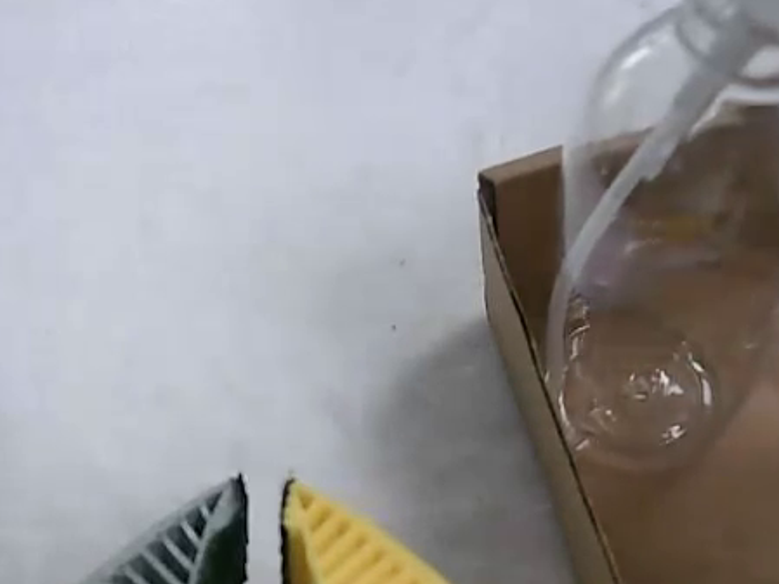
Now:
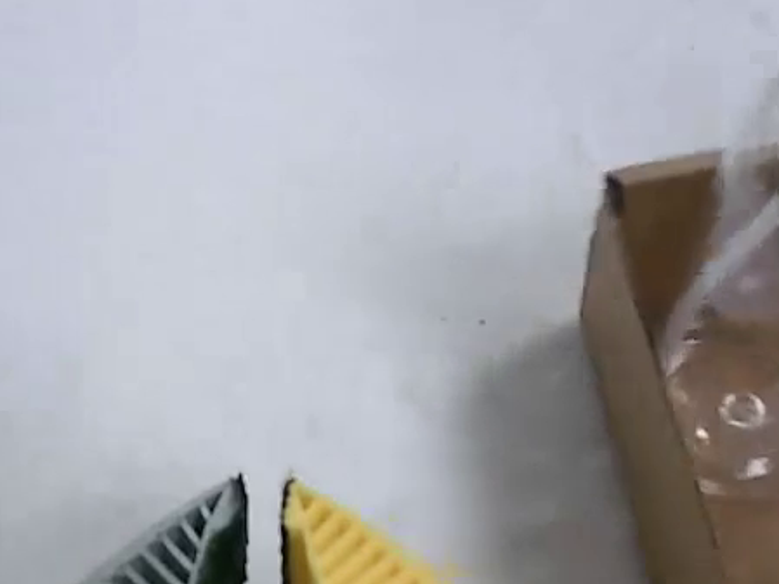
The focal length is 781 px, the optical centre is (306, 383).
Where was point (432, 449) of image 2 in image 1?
[356, 457]
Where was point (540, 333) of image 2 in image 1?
[450, 331]
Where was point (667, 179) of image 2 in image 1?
[531, 176]
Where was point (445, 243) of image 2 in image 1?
[353, 252]
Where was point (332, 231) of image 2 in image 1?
[243, 252]
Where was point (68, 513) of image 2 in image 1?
[9, 564]
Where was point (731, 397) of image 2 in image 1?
[633, 373]
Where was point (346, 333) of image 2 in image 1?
[265, 352]
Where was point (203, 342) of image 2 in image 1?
[128, 377]
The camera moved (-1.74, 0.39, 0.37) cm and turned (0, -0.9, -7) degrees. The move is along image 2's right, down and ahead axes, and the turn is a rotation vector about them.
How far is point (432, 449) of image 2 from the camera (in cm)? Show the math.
Same point in image 1: (356, 457)
Lens distortion: small
With the camera's turn undone = (356, 457) rotated by (0, 0.9, 7) degrees = (359, 463)
Disparity in x = 359 - 432 = -73 px
Pixels from centre = 359 - 306 = 53 px
Depth = (focal length * move right - pixels from centre * move ahead) / disparity = (781 * (-1.74) - 53 * 0.37) / (-73) = (-1358.94 - 19.61) / (-73) = -1378.55 / (-73) = 18.9 cm
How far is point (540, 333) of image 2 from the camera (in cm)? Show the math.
Same point in image 1: (450, 331)
Lens distortion: small
With the camera's turn undone = (450, 331) rotated by (0, 0.9, 7) degrees = (468, 350)
Disparity in x = 468 - 540 = -72 px
Pixels from centre = 468 - 306 = 162 px
Depth = (focal length * move right - pixels from centre * move ahead) / disparity = (781 * (-1.74) - 162 * 0.37) / (-72) = (-1358.94 - 59.94) / (-72) = -1418.88 / (-72) = 19.7 cm
